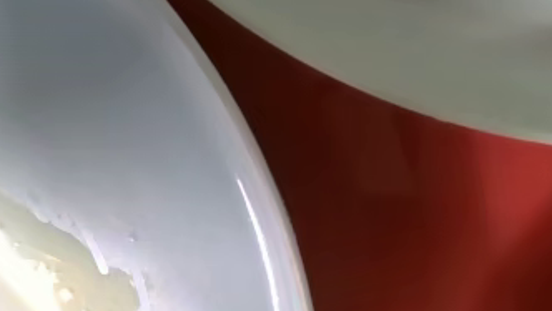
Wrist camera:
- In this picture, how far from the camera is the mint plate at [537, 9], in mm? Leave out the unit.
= 77
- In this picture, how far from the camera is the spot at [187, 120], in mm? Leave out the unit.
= 97
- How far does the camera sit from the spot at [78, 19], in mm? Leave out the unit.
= 101
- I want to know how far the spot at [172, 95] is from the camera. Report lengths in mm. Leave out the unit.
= 97
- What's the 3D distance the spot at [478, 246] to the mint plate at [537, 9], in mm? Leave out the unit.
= 39
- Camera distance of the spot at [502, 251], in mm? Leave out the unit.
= 87
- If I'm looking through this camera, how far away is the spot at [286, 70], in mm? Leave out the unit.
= 93
